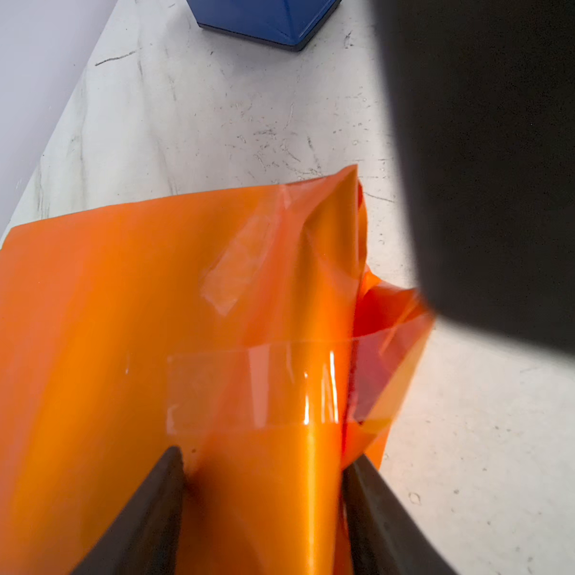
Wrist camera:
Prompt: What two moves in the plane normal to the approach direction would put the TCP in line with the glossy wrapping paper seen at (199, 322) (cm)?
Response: left by 2.3, then up by 2.7

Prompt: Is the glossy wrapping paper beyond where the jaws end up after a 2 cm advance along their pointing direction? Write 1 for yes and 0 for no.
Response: 1

